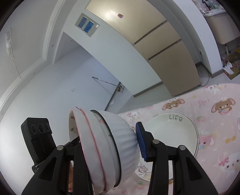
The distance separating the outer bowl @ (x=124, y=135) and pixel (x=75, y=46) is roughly 3.79 metres.
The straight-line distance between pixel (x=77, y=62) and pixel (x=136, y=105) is 2.50 metres.
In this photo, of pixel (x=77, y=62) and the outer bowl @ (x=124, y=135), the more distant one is pixel (x=77, y=62).
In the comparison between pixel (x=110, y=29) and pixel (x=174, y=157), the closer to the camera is pixel (x=174, y=157).
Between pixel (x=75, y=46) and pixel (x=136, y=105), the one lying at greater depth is pixel (x=75, y=46).
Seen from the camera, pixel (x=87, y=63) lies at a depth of 3.09 metres.
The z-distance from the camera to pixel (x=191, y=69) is 0.83 metres.
